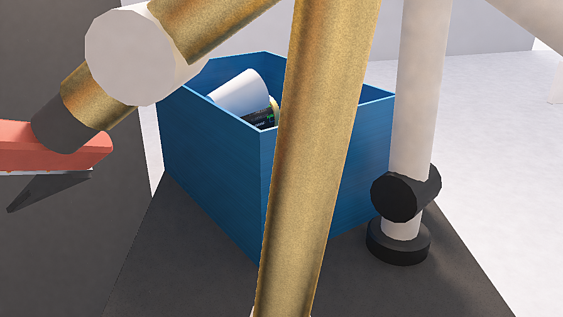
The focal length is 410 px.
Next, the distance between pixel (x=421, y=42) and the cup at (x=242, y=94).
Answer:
Looks like 0.33 meters.
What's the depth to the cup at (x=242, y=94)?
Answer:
About 0.72 meters from the camera.
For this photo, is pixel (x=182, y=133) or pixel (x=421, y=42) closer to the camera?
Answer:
Pixel (x=421, y=42), I think.
